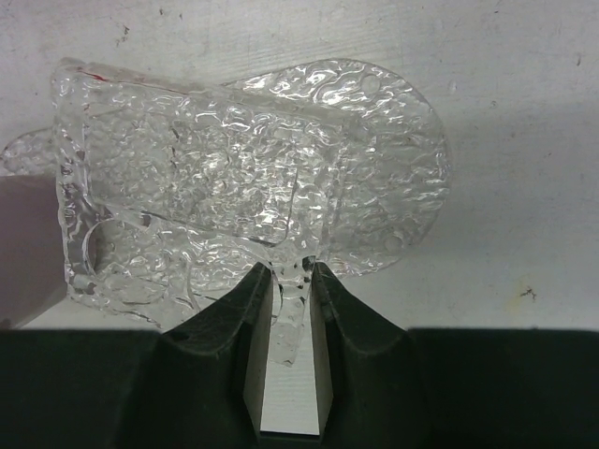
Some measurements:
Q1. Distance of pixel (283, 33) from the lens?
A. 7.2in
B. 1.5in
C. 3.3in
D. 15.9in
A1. A

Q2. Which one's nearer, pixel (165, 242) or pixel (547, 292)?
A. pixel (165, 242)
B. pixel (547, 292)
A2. B

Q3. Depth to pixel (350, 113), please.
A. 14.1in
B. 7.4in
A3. B

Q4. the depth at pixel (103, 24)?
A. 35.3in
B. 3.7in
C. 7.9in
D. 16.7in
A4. C

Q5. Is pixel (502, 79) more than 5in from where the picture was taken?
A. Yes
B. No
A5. A

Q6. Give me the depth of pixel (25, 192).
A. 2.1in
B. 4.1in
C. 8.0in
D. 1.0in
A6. C

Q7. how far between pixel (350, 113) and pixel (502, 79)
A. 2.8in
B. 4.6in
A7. A

